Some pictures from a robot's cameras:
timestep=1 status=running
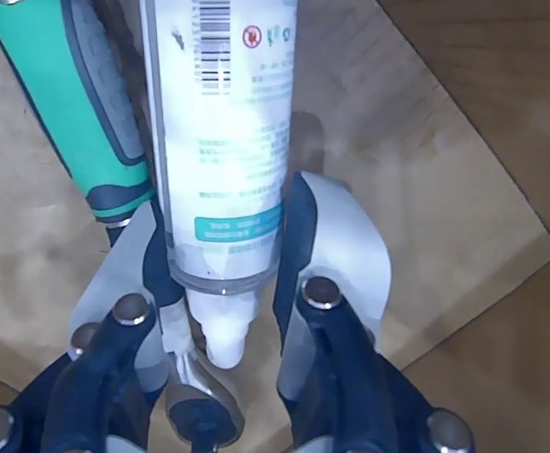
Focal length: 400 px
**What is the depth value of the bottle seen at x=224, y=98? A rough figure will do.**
10 cm

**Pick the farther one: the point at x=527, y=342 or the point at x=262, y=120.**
the point at x=527, y=342

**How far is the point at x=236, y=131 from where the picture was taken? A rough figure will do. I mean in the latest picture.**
10 cm

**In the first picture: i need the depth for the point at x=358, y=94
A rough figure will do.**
14 cm

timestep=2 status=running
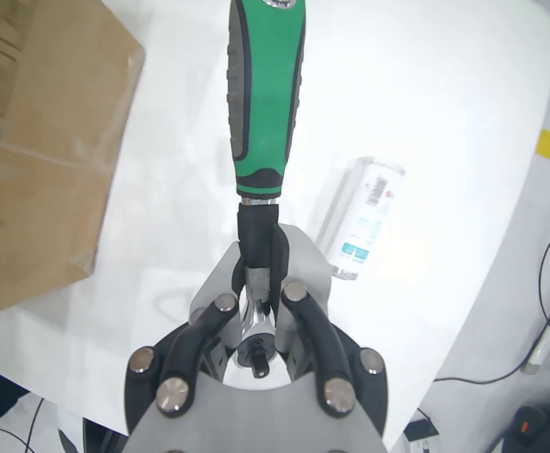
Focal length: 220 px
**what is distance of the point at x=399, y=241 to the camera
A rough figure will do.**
21 cm

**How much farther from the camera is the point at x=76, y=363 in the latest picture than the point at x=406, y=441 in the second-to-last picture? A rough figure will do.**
16 cm

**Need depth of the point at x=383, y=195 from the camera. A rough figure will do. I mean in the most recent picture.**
17 cm

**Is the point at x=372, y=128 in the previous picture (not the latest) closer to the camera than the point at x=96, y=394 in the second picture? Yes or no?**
yes

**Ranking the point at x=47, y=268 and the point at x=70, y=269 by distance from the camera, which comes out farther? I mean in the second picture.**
the point at x=70, y=269

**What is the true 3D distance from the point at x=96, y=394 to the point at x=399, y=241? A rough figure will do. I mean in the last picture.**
38 cm

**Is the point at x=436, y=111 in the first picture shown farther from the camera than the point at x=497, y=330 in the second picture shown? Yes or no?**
no

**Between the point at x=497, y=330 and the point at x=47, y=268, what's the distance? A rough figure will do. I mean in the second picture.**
129 cm

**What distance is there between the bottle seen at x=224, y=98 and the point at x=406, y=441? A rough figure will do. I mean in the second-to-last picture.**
8 cm

